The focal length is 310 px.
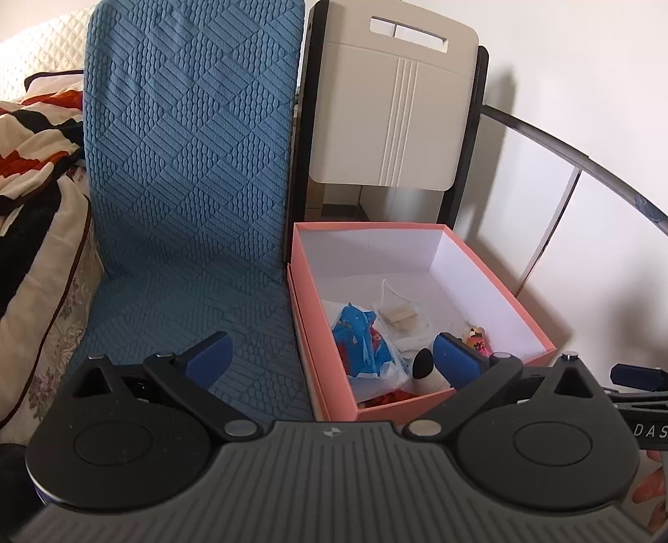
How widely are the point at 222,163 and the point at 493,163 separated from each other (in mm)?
579

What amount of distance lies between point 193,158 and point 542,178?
2.023 feet

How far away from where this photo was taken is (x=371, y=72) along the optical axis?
0.428 metres

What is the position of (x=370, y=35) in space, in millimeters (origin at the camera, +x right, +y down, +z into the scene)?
(59, -357, 393)

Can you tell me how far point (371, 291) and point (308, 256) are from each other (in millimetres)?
134

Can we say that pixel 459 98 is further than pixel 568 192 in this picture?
Yes

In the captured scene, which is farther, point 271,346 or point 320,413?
point 271,346

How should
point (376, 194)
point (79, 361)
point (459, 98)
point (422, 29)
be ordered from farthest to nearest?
1. point (376, 194)
2. point (459, 98)
3. point (422, 29)
4. point (79, 361)

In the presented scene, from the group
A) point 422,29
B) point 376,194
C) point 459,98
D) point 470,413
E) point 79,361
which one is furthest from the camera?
point 376,194

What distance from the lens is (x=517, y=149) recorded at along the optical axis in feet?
1.787

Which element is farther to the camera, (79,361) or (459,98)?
(459,98)

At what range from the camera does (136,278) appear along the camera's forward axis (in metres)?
0.491

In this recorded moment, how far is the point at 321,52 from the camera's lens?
0.388 meters

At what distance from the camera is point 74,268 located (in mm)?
364

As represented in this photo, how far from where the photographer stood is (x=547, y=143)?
0.477 m

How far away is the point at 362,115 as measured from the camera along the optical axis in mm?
463

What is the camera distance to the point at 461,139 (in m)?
0.531

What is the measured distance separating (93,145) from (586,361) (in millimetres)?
895

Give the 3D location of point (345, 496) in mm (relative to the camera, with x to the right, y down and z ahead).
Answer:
(2, 39, 42)

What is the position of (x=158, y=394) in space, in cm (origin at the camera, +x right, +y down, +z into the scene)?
(-5.2, 3.9, 7.6)

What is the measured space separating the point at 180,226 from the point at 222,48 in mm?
303

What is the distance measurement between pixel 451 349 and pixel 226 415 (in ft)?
0.306

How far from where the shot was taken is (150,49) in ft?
1.048
